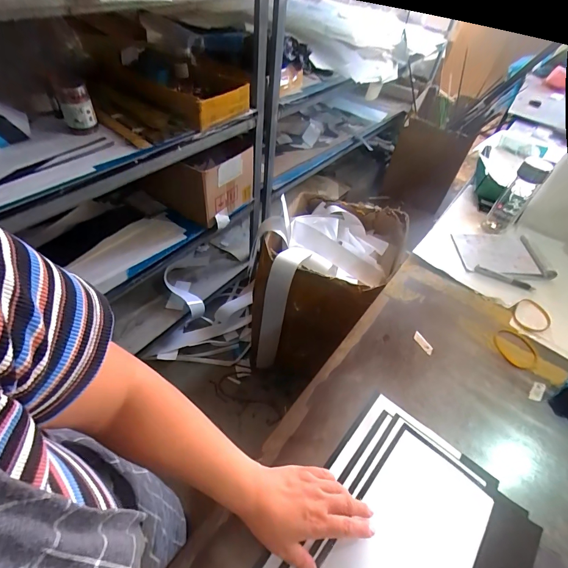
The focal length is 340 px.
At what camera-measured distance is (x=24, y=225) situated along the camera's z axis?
123.6 cm

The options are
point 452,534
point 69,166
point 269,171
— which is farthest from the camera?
point 269,171

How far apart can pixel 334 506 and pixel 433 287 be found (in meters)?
0.517

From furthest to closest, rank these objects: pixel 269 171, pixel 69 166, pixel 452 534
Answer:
pixel 269 171 > pixel 69 166 > pixel 452 534

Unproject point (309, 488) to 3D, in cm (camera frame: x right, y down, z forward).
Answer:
(3.0, 24.5, 40.3)

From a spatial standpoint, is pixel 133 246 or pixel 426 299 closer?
pixel 426 299

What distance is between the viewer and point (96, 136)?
96.2 centimetres

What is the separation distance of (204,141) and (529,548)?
1262 mm

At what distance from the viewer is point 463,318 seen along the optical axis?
0.699 metres

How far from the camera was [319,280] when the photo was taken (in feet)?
3.709

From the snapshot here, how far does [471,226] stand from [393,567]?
32.19 inches

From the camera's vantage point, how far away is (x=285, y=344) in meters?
1.316

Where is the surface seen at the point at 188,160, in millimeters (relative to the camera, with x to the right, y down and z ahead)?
(-324, -423, 1180)

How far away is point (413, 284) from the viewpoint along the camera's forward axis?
0.746 meters

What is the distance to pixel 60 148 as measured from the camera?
101.4 centimetres

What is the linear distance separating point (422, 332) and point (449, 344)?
0.054 m

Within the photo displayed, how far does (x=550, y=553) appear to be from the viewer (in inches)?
16.62

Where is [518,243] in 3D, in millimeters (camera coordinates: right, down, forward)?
(594, -102, 853)

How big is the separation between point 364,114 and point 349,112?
0.338ft

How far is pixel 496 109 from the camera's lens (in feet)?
6.120

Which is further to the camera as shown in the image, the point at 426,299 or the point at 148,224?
the point at 148,224

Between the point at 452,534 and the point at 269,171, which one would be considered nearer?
the point at 452,534

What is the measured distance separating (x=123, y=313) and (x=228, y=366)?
1.809 ft
